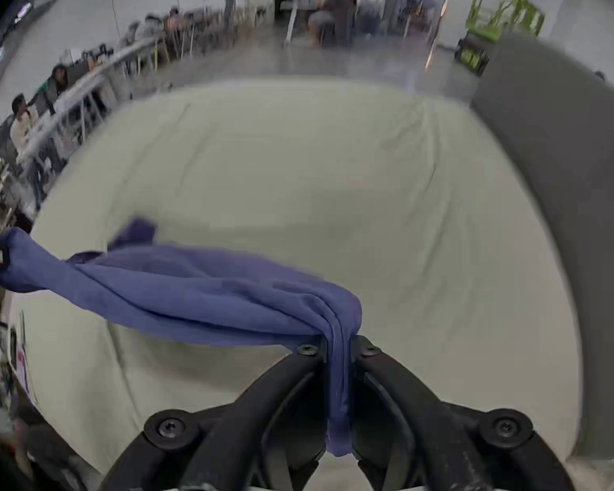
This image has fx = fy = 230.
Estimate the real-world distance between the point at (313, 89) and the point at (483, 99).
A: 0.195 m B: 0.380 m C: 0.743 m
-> C
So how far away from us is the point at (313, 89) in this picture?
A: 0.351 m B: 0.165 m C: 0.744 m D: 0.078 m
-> C
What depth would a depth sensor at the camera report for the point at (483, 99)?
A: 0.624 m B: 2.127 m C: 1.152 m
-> A
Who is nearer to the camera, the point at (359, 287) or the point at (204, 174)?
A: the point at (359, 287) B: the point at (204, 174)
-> A
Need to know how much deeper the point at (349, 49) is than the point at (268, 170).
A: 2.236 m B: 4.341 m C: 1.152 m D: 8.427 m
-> A
